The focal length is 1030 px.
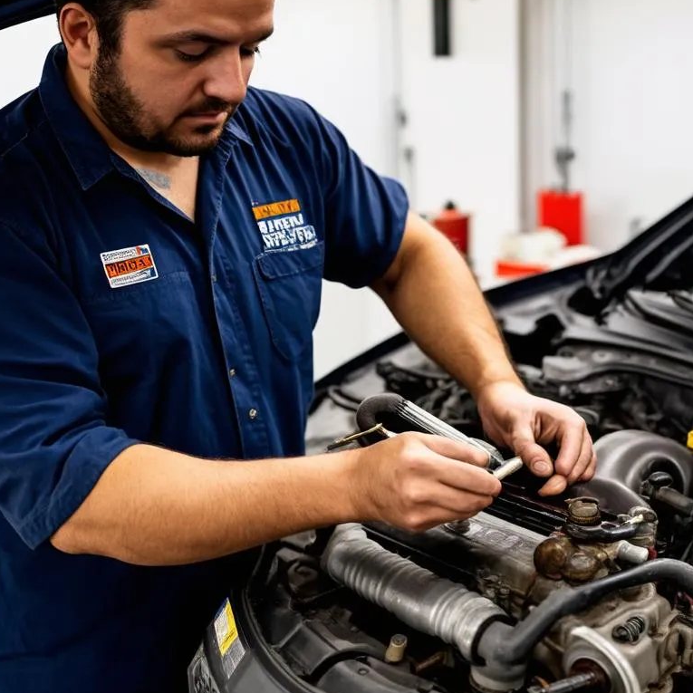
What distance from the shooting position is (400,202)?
6.09 feet

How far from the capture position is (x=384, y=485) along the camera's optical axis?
1.22 m

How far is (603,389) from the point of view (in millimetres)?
1903

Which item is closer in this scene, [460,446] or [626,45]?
[460,446]

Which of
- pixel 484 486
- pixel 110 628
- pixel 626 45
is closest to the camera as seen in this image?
pixel 484 486

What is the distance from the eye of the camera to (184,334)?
1413 millimetres

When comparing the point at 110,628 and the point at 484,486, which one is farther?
the point at 110,628

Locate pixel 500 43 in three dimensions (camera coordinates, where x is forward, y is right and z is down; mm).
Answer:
(4600, 700, -1376)

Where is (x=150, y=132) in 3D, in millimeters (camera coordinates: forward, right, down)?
(1350, -258, -282)

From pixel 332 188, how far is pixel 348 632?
0.74m

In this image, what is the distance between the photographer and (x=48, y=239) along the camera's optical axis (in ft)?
4.37

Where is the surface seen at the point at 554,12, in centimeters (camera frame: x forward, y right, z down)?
(465, 96, -154)

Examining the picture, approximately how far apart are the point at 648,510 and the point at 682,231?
1.04 metres

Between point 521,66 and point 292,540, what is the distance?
3658 mm

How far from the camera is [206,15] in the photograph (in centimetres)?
124

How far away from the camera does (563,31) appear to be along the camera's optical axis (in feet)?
15.3

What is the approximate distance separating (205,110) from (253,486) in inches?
19.3

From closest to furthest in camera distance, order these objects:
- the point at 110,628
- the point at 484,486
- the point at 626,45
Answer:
the point at 484,486 < the point at 110,628 < the point at 626,45

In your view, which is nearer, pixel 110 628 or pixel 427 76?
pixel 110 628

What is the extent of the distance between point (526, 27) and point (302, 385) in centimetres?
355

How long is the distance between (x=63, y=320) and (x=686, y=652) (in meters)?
0.87

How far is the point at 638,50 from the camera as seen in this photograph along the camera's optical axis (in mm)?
4489

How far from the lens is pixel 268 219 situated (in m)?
1.59
